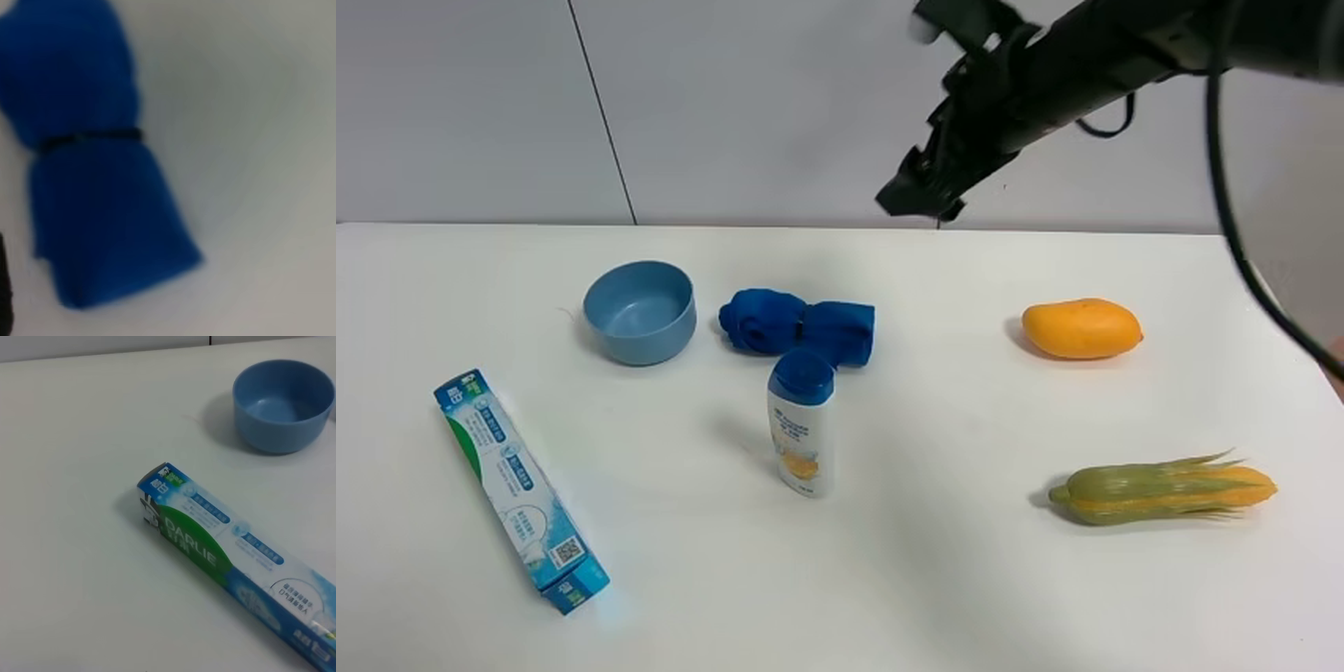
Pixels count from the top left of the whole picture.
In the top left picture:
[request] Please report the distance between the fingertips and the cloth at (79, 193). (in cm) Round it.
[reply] Approximately 17 centimeters
